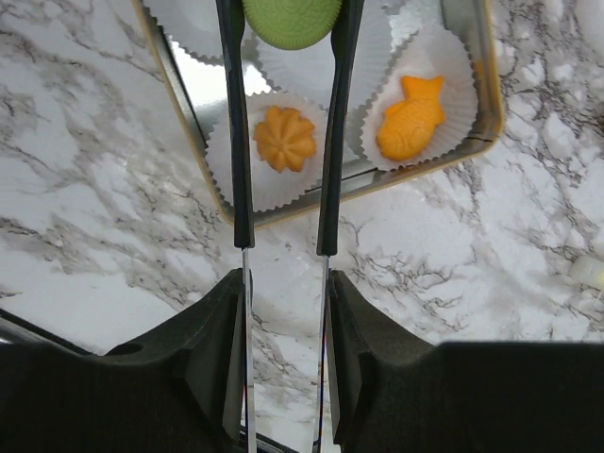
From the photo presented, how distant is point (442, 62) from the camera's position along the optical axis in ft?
0.811

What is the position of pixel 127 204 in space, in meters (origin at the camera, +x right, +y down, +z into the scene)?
(-0.129, -0.019, 0.268)

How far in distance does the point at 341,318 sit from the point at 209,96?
20.4cm

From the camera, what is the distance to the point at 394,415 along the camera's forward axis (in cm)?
5.4

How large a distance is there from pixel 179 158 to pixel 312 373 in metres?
0.217

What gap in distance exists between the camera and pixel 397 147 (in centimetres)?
25.4

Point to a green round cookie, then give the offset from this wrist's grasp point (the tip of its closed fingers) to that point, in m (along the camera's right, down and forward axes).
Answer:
(293, 14), offset (0.003, -0.092, -0.025)

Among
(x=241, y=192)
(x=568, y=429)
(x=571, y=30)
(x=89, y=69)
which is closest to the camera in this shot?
(x=568, y=429)

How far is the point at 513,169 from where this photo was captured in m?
0.296

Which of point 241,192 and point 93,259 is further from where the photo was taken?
point 93,259

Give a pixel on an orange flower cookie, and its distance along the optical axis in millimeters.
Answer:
(284, 139), 244 millimeters

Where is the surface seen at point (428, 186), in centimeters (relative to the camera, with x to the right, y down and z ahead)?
(9.8, -3.5, 29.2)

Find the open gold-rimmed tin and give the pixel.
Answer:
(396, 173)

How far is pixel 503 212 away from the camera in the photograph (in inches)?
12.09

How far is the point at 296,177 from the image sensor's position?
0.867 feet

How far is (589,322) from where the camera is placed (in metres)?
0.355

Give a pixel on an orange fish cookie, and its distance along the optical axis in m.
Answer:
[410, 117], 0.250 m

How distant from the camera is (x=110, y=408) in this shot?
0.048 m

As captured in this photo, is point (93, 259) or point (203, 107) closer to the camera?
point (203, 107)

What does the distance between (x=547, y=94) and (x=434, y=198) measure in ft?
0.376

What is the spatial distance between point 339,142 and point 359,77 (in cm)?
13.2
